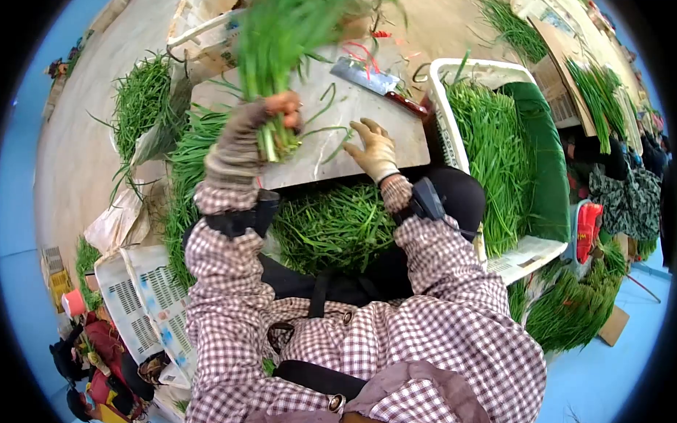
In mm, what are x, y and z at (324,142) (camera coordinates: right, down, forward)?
(-36, -176, 551)

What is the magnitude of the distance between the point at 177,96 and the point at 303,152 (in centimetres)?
67.4

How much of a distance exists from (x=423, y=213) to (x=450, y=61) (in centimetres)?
48.8

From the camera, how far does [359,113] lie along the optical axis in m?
0.54

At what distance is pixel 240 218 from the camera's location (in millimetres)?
266

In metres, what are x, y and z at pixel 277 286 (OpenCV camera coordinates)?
(-0.155, 0.191, 0.530)

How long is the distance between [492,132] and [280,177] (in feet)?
2.25

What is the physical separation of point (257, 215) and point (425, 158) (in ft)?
1.45

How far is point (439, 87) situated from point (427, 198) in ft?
1.18

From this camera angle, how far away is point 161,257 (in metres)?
0.91

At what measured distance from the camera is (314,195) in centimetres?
67.8

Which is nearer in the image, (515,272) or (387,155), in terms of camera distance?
(387,155)

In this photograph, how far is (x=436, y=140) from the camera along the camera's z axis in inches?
24.63

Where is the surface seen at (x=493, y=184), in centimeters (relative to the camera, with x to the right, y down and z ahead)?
(52.1, -9.3, 61.9)

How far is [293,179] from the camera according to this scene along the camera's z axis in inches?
22.02

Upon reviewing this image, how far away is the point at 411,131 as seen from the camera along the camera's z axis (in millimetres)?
536

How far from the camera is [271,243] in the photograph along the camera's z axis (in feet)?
2.34

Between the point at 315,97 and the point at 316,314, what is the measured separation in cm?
52.3

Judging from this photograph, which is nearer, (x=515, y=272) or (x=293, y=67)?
(x=293, y=67)

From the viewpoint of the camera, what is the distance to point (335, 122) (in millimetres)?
549

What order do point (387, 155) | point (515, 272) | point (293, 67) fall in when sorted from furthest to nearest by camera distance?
point (515, 272)
point (387, 155)
point (293, 67)

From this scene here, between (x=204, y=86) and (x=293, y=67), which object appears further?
(x=204, y=86)

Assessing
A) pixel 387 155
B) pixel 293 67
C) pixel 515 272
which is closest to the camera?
pixel 293 67
